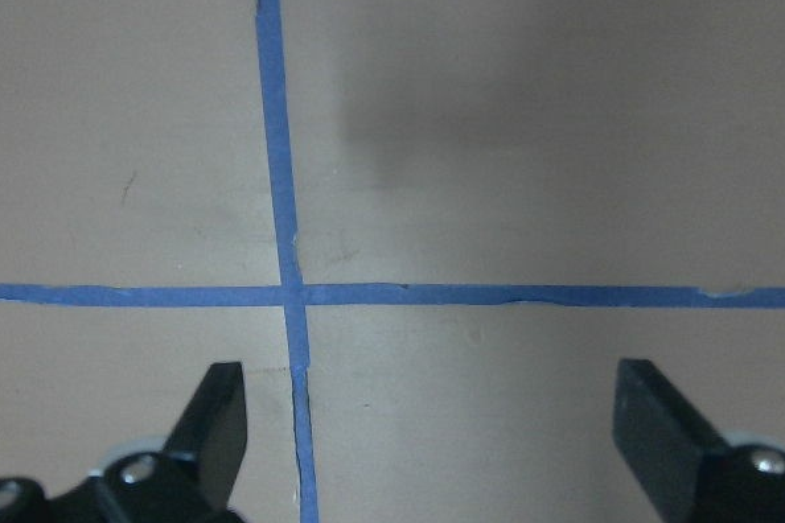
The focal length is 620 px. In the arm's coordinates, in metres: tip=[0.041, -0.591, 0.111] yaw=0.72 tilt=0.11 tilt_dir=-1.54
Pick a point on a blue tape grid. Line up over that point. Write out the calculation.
Blue tape grid: at (292, 293)
Spot straight below the gripper: (436, 240)
Gap right in the picture ≈ -0.065 m
Gap up in the picture ≈ -0.027 m
Picture right, in the arm's axes = (cos(yaw), sin(yaw)) = (cos(0.72), sin(0.72)) = (0.752, 0.659)
Picture up, in the arm's axes = (-sin(yaw), cos(yaw)) = (-0.659, 0.752)
Move = gap right * picture right + gap up * picture up = -0.065 * (0.752, 0.659) + (-0.027) * (-0.659, 0.752) = (-0.031, -0.063) m
Target = tip + move = (0.041, -0.591) + (-0.031, -0.063) = (0.010, -0.654) m
Distance to move = sqrt((-0.031)^2 + (-0.063)^2) = 0.070 m
Lined up before moving (within 0.02 m)? 0.070 >= 0.02, so no
